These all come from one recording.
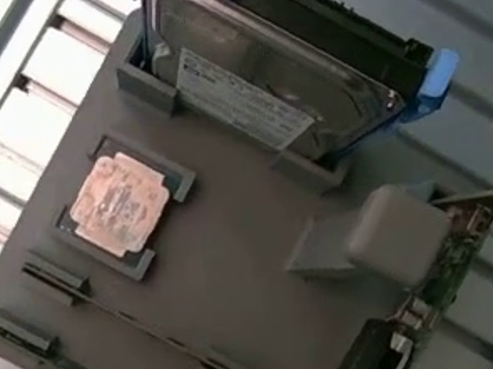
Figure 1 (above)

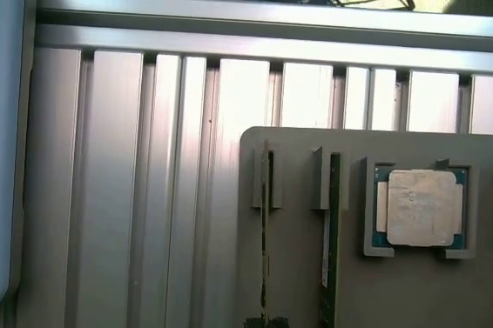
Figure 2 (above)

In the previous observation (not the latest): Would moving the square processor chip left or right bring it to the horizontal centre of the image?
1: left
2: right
2
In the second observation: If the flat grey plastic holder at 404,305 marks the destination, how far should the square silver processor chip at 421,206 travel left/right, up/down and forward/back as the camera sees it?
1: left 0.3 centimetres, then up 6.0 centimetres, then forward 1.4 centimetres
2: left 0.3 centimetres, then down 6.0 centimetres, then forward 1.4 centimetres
2
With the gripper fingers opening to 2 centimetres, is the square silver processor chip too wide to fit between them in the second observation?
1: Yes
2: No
1
